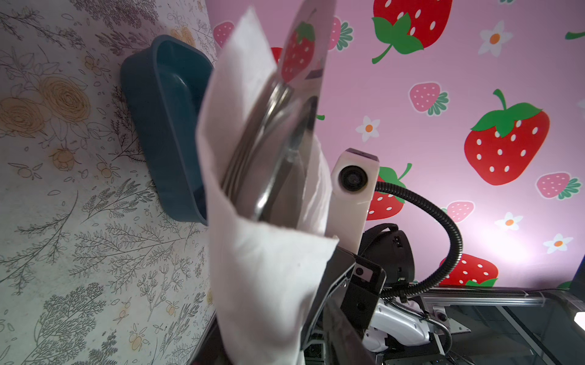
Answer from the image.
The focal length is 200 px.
<question>How much left-right adjustment before the fingers are lined up with the dark teal tray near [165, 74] (centimeters)?</question>
<answer>18.3 cm left.</answer>
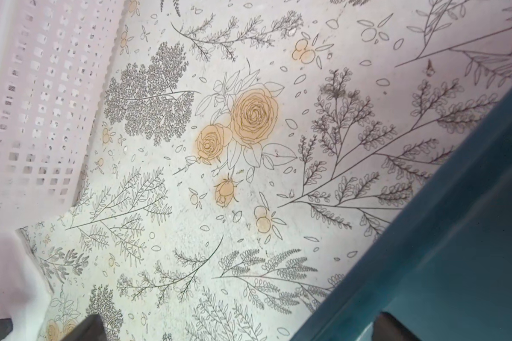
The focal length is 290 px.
<question>How much left-right adjustment before the fingers are lined up with the teal bin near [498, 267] (centimeters)?</question>
<answer>11.3 cm right.</answer>
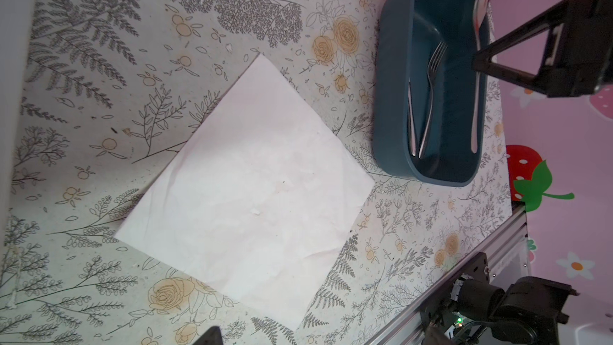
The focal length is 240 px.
<question>How much left-right adjustment before the fingers are lined up with the napkin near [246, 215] (centimeters)?</question>
<answer>7.6 cm left.</answer>
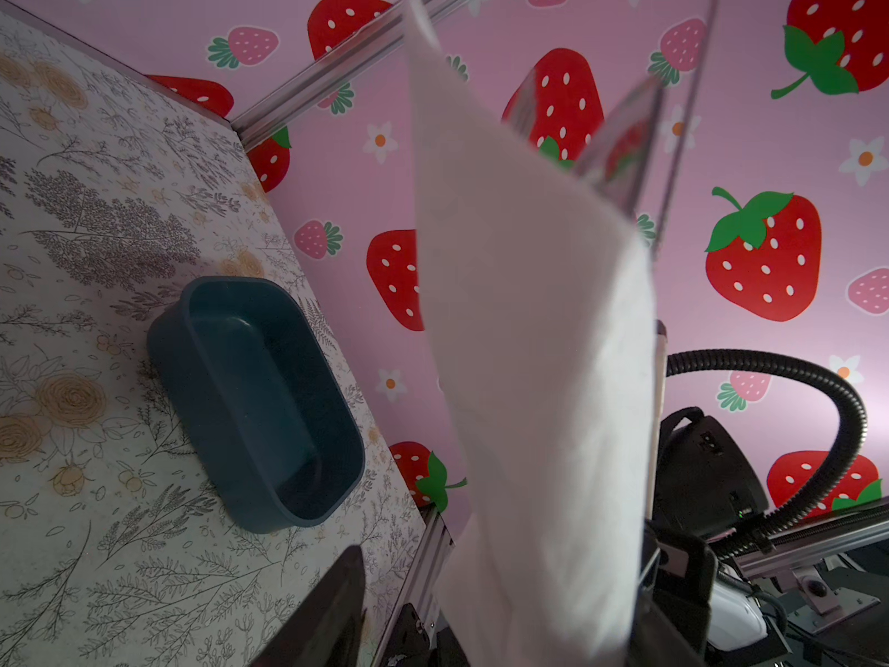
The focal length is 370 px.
<question>How much left-right adjustment before the fingers are lined up with the dark blue bin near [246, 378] (centimeters)?</question>
<answer>26.0 cm left.</answer>
